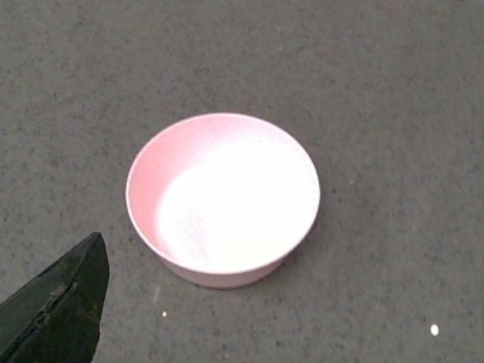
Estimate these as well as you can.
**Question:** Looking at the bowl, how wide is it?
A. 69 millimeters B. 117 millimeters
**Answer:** B

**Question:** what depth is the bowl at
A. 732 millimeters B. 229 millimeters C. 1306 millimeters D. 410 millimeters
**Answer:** D

